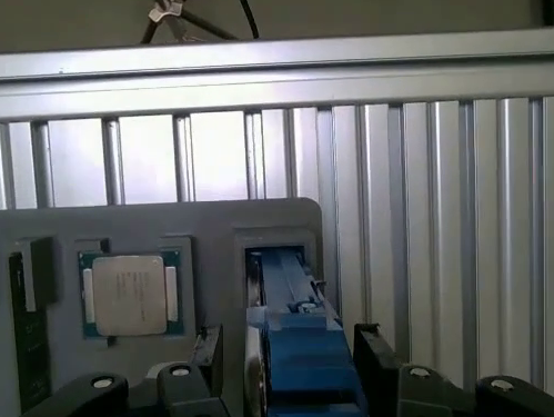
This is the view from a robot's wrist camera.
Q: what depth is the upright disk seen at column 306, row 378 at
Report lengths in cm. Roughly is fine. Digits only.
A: 11
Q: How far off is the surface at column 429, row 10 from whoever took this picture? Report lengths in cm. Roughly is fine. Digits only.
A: 105
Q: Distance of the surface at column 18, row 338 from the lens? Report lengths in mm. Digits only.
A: 206
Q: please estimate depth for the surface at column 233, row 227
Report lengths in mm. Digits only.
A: 236
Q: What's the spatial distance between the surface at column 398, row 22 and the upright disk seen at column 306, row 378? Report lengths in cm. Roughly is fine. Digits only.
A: 109
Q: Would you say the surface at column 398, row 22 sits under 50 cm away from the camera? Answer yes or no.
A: no
